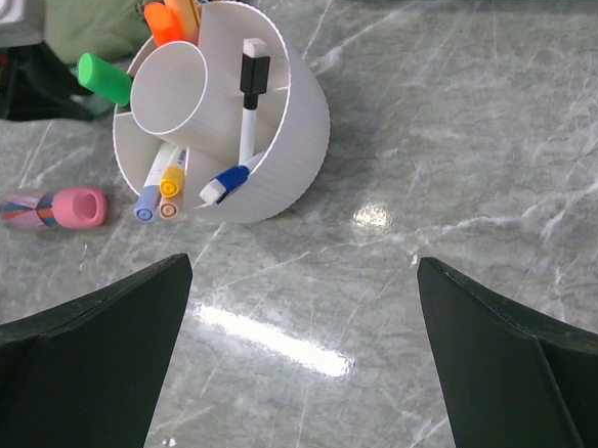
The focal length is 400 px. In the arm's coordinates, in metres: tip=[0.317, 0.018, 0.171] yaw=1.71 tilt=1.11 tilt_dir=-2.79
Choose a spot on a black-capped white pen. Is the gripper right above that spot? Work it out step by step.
Black-capped white pen: pixel (248, 95)
Where the gripper would land: (398, 280)
Offset right in the image ≈ -0.064 m
Offset up in the image ≈ 0.109 m
Image right, in the arm's axes = (cos(yaw), sin(yaw)) = (cos(1.71), sin(1.71)) = (-0.139, 0.990)
Image up, in the arm's axes = (-sin(yaw), cos(yaw)) = (-0.990, -0.139)
Move = offset right · image right + offset up · image up = -0.064 · (-0.139, 0.990) + 0.109 · (-0.990, -0.139) = (-0.099, -0.079) m
Goal = tip + move = (0.317, 0.018) + (-0.099, -0.079) = (0.218, -0.061) m
Length of the move = √((-0.099)² + (-0.079)²) = 0.127 m
Lined up (within 0.02 m)? 0.127 ≥ 0.02, so no
